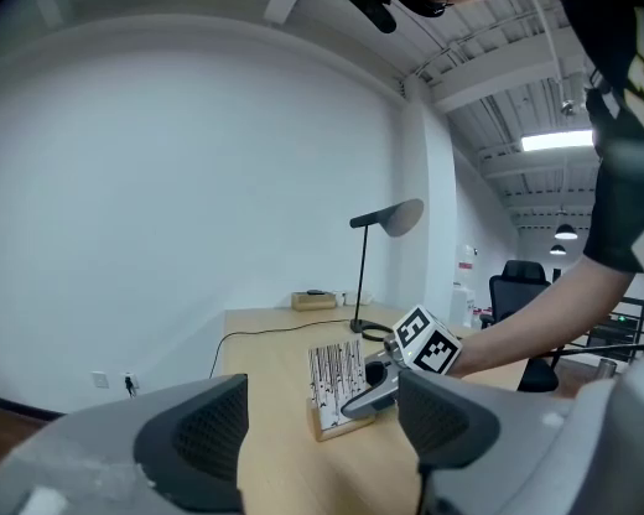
pixel (391, 298) distance from lens ... 140.8 cm
estimated depth of pixel (316, 300) ... 98.2 cm
the black lamp near (393, 218) ↔ pixel (209, 372) distance ... 113.7 cm
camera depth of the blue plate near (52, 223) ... not visible
can see the plain white wall ... 1
